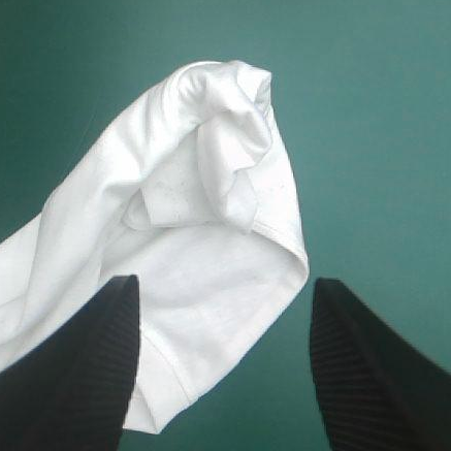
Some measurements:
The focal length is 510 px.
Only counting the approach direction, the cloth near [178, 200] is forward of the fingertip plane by 12 centimetres.
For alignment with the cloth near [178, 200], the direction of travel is left.
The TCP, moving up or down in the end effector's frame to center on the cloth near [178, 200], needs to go 2 centimetres down.
